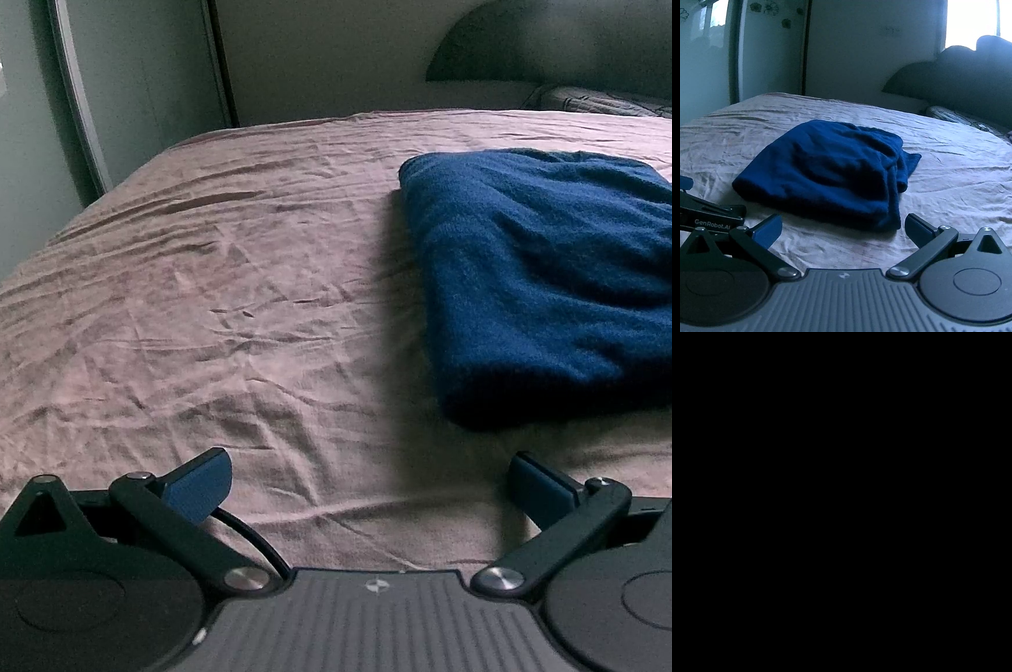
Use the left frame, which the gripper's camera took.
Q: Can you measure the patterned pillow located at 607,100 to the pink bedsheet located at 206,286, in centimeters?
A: The distance is about 108.6 centimeters.
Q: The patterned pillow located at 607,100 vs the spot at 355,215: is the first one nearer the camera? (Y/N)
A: N
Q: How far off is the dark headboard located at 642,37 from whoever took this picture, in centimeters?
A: Roughly 91.3 centimeters.
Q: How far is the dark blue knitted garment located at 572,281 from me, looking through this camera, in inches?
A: Approximately 7.3 inches.
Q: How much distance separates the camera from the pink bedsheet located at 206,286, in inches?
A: 10.9 inches, roughly.
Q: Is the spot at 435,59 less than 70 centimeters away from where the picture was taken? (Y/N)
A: N
